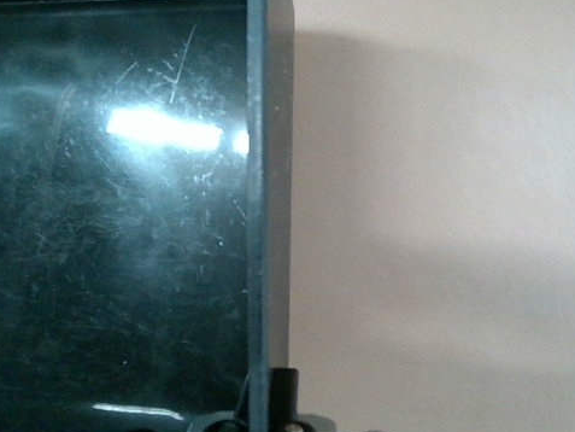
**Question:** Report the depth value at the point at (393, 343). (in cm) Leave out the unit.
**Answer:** 23.8

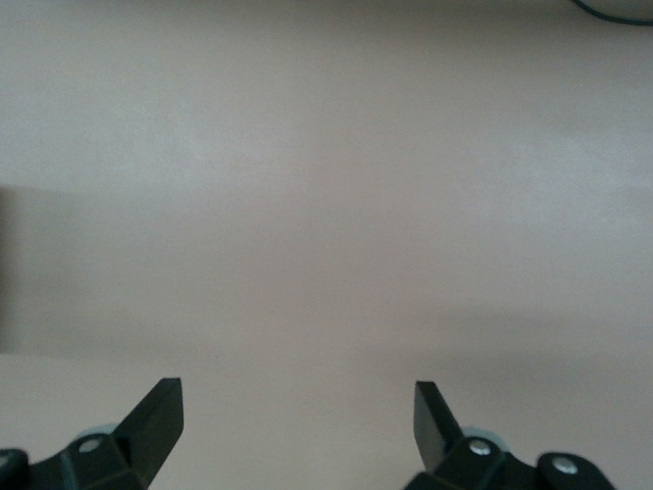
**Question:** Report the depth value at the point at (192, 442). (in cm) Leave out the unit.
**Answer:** 60.1

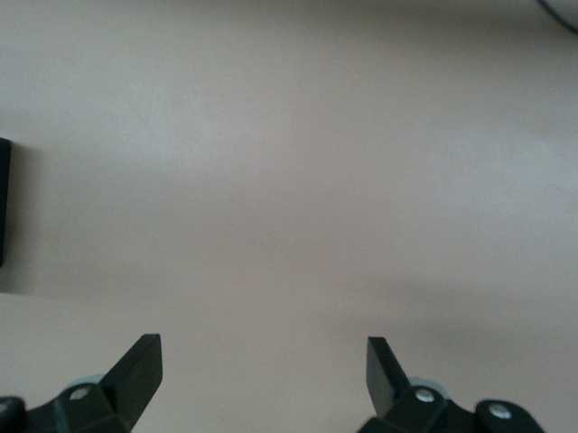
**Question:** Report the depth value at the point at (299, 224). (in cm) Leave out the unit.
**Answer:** 56.3

